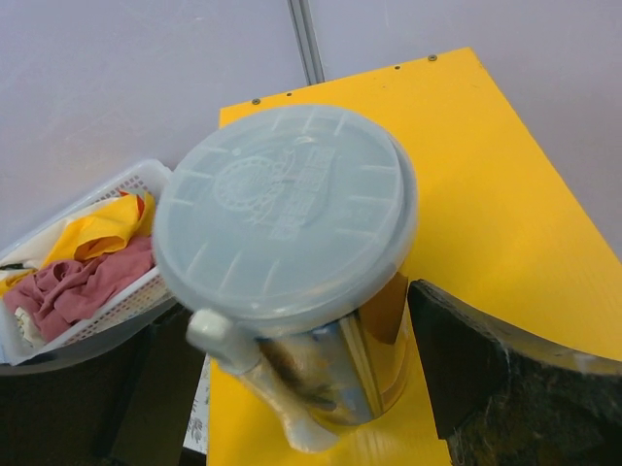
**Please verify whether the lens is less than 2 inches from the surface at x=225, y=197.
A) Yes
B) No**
B) No

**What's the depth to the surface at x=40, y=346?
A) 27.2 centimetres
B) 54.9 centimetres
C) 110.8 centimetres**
B) 54.9 centimetres

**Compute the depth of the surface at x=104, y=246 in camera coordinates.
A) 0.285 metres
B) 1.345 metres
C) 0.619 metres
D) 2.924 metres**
C) 0.619 metres

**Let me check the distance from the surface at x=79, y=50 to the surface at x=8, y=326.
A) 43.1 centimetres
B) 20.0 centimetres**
A) 43.1 centimetres

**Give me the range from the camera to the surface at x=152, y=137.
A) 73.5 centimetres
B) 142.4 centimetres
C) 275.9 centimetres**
A) 73.5 centimetres

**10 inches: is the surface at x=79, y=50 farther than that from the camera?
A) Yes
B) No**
A) Yes

